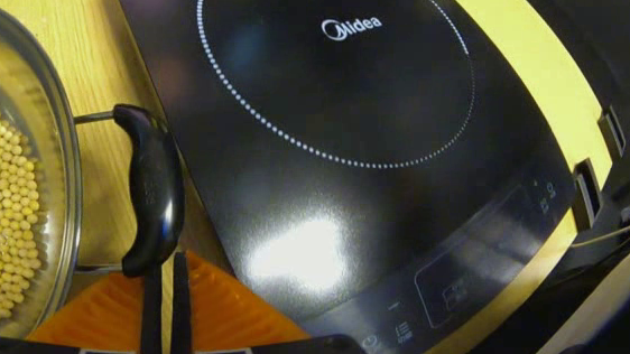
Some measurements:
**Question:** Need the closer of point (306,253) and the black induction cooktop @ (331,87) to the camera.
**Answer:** point (306,253)

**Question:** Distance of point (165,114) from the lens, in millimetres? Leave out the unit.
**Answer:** 157

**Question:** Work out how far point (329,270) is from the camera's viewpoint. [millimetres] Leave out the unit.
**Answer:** 166

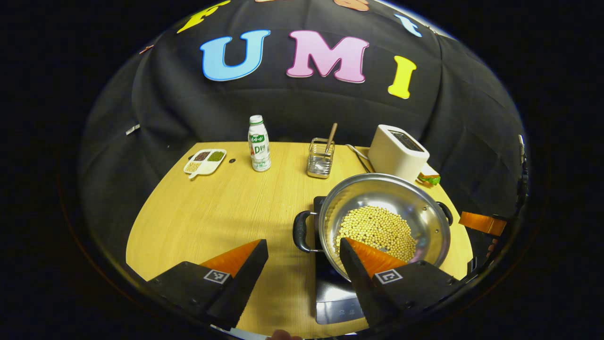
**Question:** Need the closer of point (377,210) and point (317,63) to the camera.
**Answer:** point (377,210)

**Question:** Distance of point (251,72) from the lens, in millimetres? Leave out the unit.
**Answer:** 492

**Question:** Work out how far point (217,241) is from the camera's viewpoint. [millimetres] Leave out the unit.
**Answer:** 279

